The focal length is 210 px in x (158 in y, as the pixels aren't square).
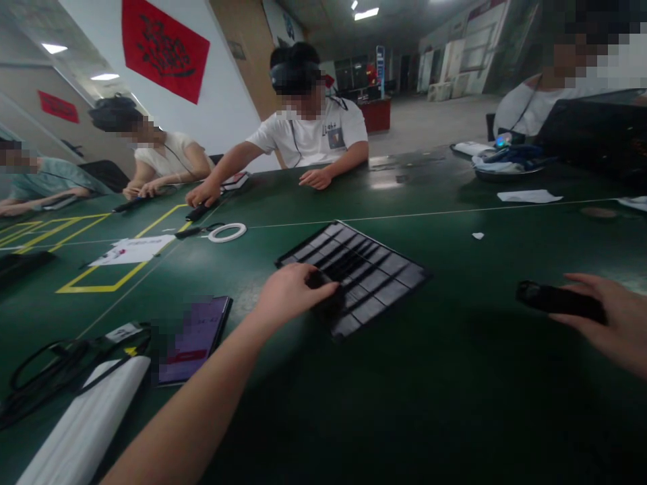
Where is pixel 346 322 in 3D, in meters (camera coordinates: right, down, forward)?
(0.030, 0.134, 0.266)

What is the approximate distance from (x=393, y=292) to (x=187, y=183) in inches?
55.68

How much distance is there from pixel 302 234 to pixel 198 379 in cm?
42.6

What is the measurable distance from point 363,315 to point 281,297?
106mm

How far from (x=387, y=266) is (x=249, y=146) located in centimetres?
96.9

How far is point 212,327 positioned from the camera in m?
0.355

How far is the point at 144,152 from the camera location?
1.323m

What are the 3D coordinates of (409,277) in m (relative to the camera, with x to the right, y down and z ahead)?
(0.110, 0.059, 0.269)

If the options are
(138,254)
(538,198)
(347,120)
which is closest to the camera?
(538,198)

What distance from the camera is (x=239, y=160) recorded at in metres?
0.887

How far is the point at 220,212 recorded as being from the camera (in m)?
0.760

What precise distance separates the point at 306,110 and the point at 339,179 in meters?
0.365

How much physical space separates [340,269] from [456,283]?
8.07 inches

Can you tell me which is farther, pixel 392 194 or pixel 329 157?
pixel 329 157

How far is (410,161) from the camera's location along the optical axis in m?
0.874

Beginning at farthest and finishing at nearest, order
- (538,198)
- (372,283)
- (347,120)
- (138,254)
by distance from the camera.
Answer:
(347,120), (138,254), (538,198), (372,283)

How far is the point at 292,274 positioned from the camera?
27.9 cm

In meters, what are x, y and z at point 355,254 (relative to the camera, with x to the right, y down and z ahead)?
(0.051, 0.026, 0.333)

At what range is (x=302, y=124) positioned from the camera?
3.307 feet

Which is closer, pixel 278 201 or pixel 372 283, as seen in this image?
pixel 372 283

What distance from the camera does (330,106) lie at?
930 millimetres

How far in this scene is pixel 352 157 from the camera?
2.801 feet

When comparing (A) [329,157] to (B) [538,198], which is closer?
(B) [538,198]
